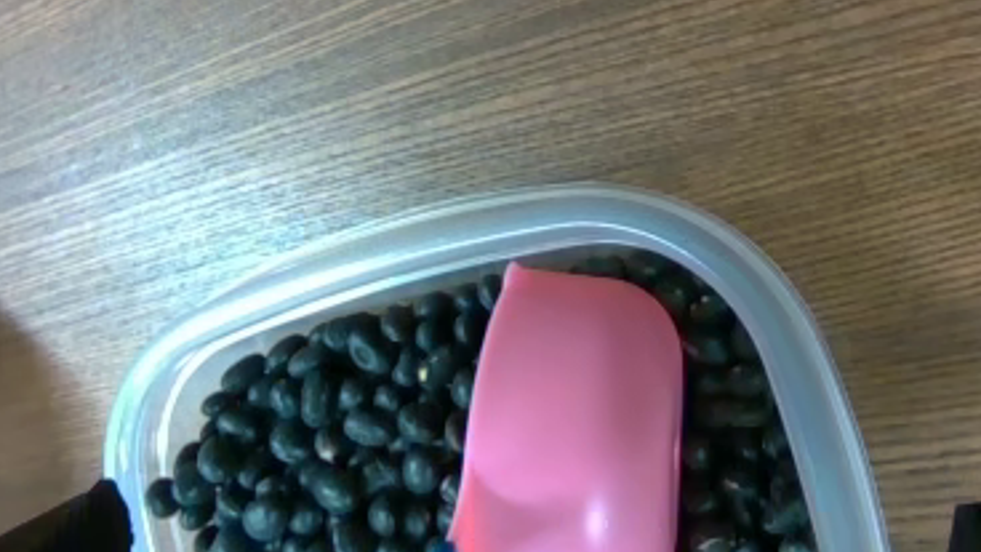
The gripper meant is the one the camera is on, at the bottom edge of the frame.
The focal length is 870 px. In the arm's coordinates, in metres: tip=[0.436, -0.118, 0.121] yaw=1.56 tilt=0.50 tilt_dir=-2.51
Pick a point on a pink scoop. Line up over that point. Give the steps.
Pink scoop: pixel (569, 489)
Going straight down, the gripper lands at: (679, 387)
Gap right in the image ≈ -0.016 m
Gap up in the image ≈ -0.015 m
Image right, in the arm's axes = (cos(yaw), sin(yaw)) = (cos(1.56), sin(1.56)) = (0.011, 1.000)
Image up, in the arm's axes = (-sin(yaw), cos(yaw)) = (-1.000, 0.011)
Move = gap right × image right + gap up × image up = -0.016 × (0.011, 1.000) + (-0.015) × (-1.000, 0.011) = (0.015, -0.016) m
Goal = tip + move = (0.436, -0.118) + (0.015, -0.016) = (0.451, -0.134) m
Length of the move = √(0.015² + (-0.016)²) = 0.022 m
Already lined up (within 0.02 m)? 0.022 ≥ 0.02, so no
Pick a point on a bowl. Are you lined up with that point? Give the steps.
Bowl: pixel (409, 254)
Going straight down, the gripper lands at: (679, 387)
Gap right in the image ≈ -0.052 m
Gap up in the image ≈ 0.026 m
Image right, in the arm's axes = (cos(yaw), sin(yaw)) = (cos(1.56), sin(1.56)) = (0.011, 1.000)
Image up, in the arm's axes = (-sin(yaw), cos(yaw)) = (-1.000, 0.011)
Move = gap right × image right + gap up × image up = -0.052 × (0.011, 1.000) + 0.026 × (-1.000, 0.011) = (-0.027, -0.052) m
Goal = tip + move = (0.436, -0.118) + (-0.027, -0.052) = (0.409, -0.170) m
Length of the move = √((-0.027)² + (-0.052)²) = 0.059 m
Lined up (within 0.02 m)? 0.059 ≥ 0.02, so no
